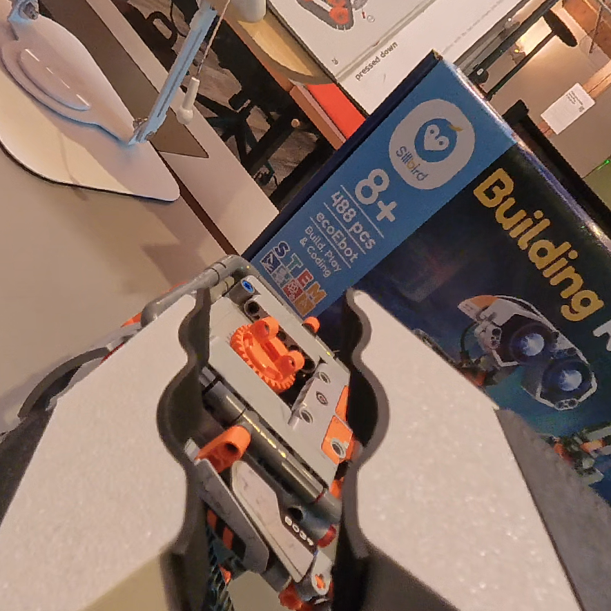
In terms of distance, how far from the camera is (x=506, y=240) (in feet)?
1.011

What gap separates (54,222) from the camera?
1.159 feet

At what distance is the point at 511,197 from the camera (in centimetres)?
30.4

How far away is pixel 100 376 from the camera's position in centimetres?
9.7

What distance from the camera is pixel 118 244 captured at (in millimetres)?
389

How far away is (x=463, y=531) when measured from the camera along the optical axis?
0.234 feet

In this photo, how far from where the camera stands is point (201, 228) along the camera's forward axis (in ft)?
1.633

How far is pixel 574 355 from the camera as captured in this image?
302 mm

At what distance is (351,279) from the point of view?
349mm
